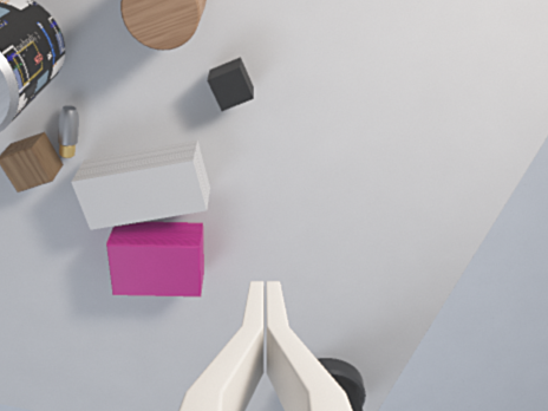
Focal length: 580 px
Question: how far away is the cylinder near (x=163, y=8) from the camera in this shot
[1] 38 centimetres [2] 59 centimetres [3] 93 centimetres [4] 24 centimetres
Answer: [1]

Question: What is the depth value of the can near (x=5, y=60)?
[1] 52 centimetres [2] 35 centimetres [3] 77 centimetres [4] 115 centimetres
Answer: [2]

Question: What's the distance from my viewpoint to the cube near (x=230, y=84)?
[1] 22 centimetres [2] 44 centimetres
Answer: [2]

Question: How much farther off is the point at (x=80, y=403) than the point at (x=530, y=130)?
[1] 4 centimetres [2] 2 centimetres [3] 16 centimetres [4] 8 centimetres
Answer: [3]

Question: Depth reading at the plug near (x=67, y=131)?
[1] 47 centimetres [2] 16 centimetres [3] 10 centimetres [4] 28 centimetres
Answer: [1]

Question: At what distance from the camera does the block near (x=142, y=186) appear?
[1] 25 centimetres [2] 47 centimetres
Answer: [2]

Question: Estimate depth: the point at (x=450, y=183).
[1] 113 centimetres [2] 52 centimetres [3] 24 centimetres
Answer: [2]

